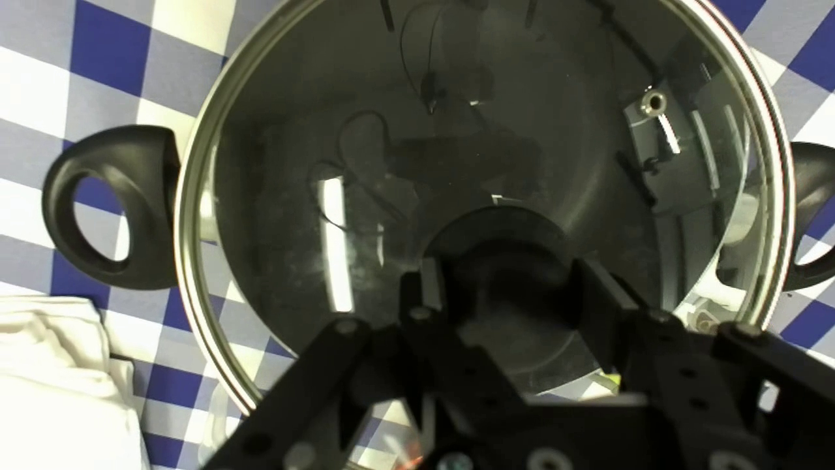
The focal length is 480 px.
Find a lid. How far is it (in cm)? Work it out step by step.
Pixel: (578, 109)
Edge pixels: (176, 221), (778, 120)
Span in the image = sqrt((778 - 176)^2 + (221 - 120)^2) = 610 px
True span ≈ 23.3 cm
Depth = focal length * true span / span in the image = 480 * 23.3 / 610 = 18.3 cm
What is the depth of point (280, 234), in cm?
19.7
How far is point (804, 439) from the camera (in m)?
0.10
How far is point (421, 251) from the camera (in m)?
0.19
